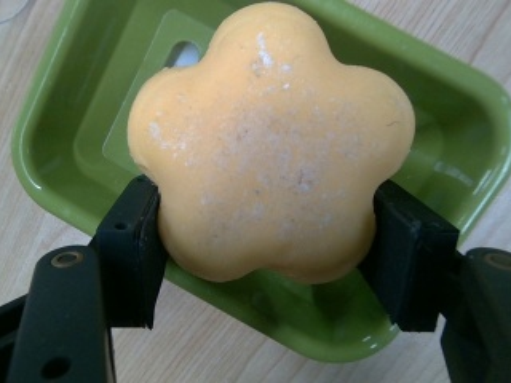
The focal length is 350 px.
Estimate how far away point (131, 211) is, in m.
0.078
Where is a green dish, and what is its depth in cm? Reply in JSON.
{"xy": [117, 37], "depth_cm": 11.7}
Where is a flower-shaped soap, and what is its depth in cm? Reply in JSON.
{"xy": [272, 128], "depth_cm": 7.4}
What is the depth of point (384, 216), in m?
0.081
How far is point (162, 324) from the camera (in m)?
0.145
